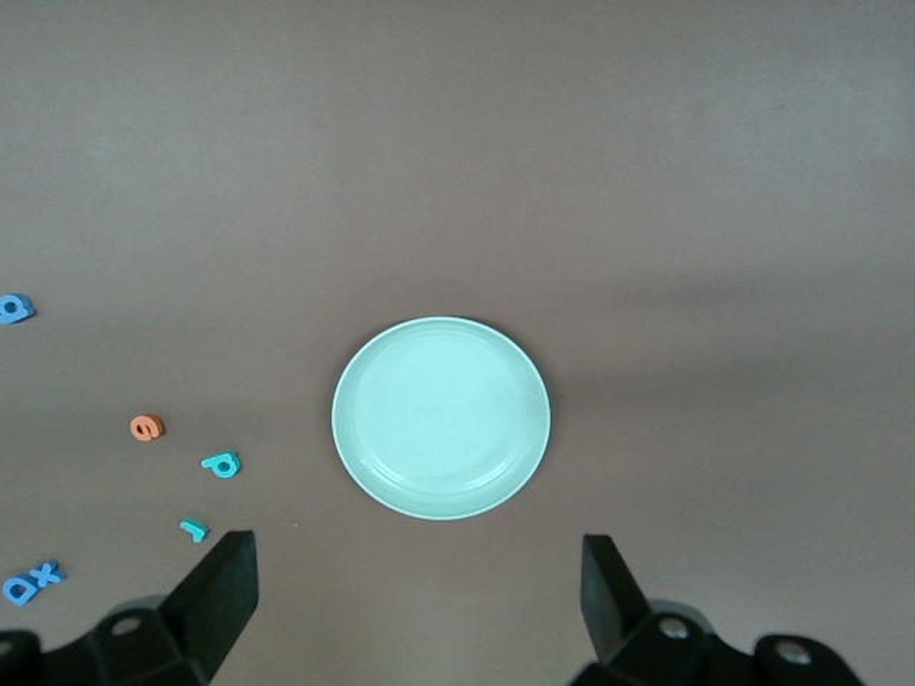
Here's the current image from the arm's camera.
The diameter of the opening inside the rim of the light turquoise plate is 187 mm.
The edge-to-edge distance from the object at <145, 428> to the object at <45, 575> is 178 mm.
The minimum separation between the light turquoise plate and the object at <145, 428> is 166 mm.
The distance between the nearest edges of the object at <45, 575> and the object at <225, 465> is 200 mm.
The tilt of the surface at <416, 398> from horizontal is 1 deg.
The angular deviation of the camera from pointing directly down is 15 deg.
